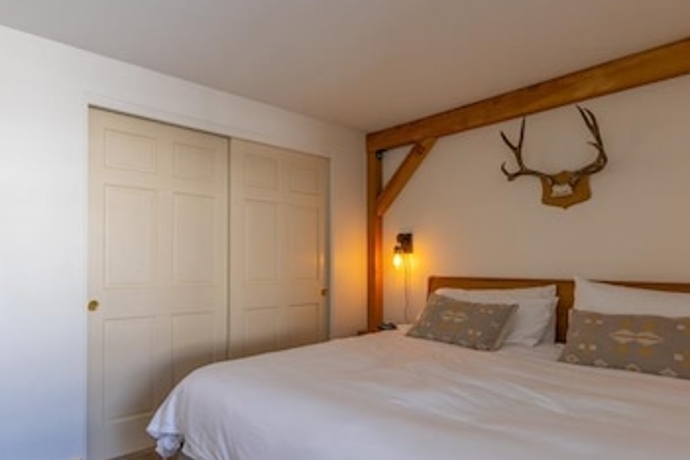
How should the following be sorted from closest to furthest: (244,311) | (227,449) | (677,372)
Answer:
1. (227,449)
2. (677,372)
3. (244,311)

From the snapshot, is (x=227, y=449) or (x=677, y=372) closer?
(x=227, y=449)

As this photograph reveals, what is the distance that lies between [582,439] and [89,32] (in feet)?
9.63

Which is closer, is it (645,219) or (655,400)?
(655,400)

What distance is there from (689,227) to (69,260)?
11.7 ft

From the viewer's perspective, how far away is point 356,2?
241 centimetres

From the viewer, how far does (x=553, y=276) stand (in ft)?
10.9

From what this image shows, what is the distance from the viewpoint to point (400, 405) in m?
1.62

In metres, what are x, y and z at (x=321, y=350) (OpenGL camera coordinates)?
(-0.14, -0.70, -2.55)

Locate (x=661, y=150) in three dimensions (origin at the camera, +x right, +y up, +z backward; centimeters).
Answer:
(184, 43, -299)

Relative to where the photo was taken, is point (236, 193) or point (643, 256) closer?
point (643, 256)

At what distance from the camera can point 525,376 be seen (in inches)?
82.3

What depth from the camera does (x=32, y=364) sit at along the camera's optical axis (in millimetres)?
2370

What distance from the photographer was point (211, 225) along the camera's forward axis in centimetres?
340

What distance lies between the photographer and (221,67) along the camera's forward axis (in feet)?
10.1

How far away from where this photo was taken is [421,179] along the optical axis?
423 cm

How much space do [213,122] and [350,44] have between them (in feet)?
3.80

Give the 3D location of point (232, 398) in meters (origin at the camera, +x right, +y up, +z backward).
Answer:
(-0.47, -0.70, -1.81)

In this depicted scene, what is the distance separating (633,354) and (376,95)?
237cm

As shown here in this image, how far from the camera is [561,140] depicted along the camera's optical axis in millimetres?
3411

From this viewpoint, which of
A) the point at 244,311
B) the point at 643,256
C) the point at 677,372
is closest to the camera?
the point at 677,372

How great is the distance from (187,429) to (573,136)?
3.01 meters

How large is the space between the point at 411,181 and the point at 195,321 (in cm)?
224
